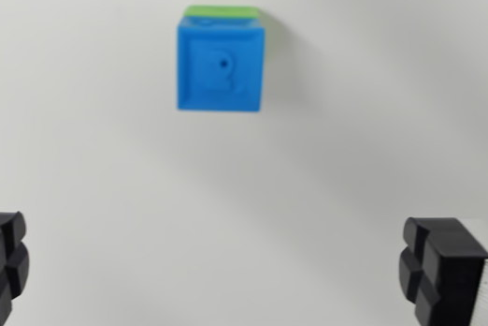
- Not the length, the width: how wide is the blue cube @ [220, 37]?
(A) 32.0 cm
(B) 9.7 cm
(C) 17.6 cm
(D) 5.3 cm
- D
